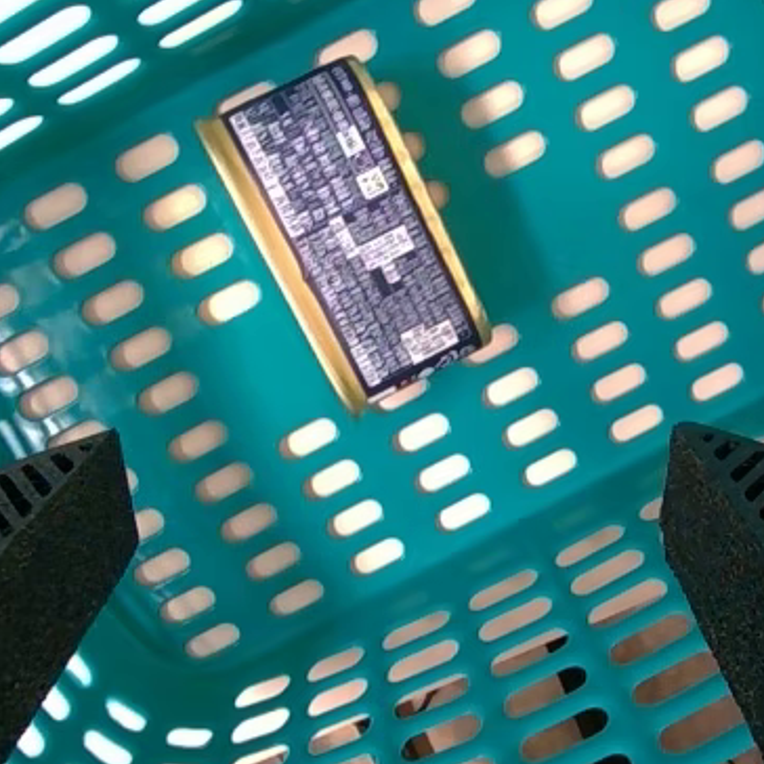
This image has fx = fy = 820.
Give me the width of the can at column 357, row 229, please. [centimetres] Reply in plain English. The estimated width of the can at column 357, row 229 is 5cm.
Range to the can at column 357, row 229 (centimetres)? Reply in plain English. Looking through the camera, the can at column 357, row 229 is about 23cm away.
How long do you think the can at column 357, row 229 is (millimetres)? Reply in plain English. The estimate for the length of the can at column 357, row 229 is 89mm.
